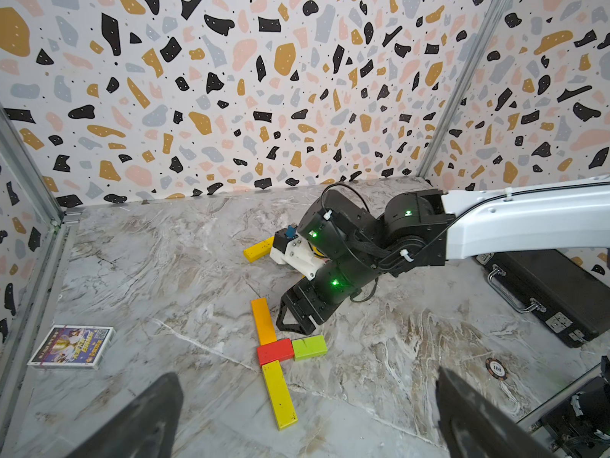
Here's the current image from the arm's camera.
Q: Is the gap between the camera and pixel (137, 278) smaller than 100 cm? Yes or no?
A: Yes.
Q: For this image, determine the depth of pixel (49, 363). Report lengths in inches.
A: It's 14.8 in away.
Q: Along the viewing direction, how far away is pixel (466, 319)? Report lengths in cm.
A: Roughly 55.6 cm.
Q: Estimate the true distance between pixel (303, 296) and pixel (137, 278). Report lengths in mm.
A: The distance is about 370 mm.
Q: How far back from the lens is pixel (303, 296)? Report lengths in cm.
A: I'd say 36.1 cm.
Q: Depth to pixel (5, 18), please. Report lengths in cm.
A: Estimated at 44.2 cm.
